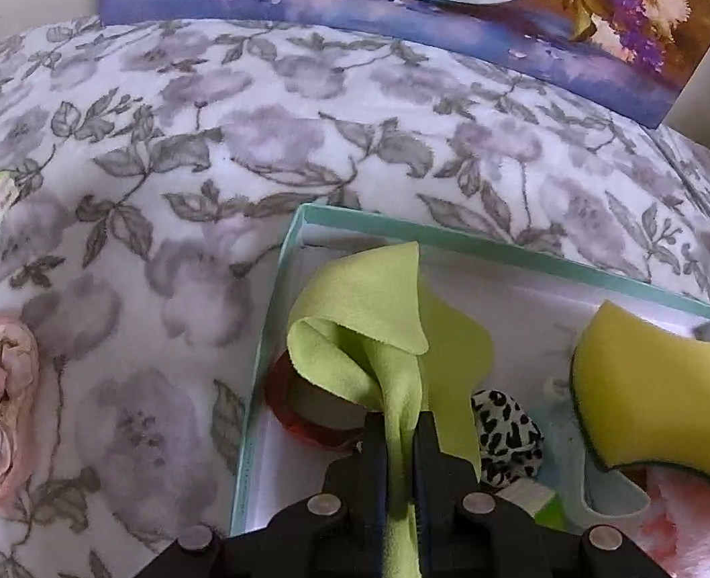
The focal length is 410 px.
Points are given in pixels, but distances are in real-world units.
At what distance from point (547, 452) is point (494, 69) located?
324 mm

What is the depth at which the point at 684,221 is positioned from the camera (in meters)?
0.279

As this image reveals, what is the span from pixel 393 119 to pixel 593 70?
22.8cm

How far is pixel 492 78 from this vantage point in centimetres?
31.1

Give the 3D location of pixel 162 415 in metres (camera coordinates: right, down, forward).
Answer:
(-0.085, 0.053, 0.160)

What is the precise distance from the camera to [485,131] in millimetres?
271

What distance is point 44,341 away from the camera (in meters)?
0.164

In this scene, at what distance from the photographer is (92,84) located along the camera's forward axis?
25.1 cm

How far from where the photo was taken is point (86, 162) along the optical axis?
0.213m

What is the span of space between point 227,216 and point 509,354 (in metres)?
0.161

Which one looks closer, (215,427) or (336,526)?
(336,526)

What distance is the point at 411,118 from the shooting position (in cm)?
26.4

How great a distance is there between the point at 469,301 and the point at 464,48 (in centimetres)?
25.6

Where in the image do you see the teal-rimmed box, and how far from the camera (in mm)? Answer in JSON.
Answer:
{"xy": [288, 261], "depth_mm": 183}

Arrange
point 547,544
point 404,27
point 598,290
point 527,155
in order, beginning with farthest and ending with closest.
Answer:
point 404,27 > point 527,155 > point 598,290 > point 547,544

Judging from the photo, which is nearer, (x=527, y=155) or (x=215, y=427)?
(x=215, y=427)

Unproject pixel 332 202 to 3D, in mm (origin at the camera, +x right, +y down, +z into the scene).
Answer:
(-13, -47, 222)

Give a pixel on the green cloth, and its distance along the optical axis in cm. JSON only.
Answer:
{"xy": [389, 328], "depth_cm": 12.2}

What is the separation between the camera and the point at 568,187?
260 millimetres

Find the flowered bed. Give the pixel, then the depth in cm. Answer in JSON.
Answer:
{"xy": [161, 160], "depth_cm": 21.9}
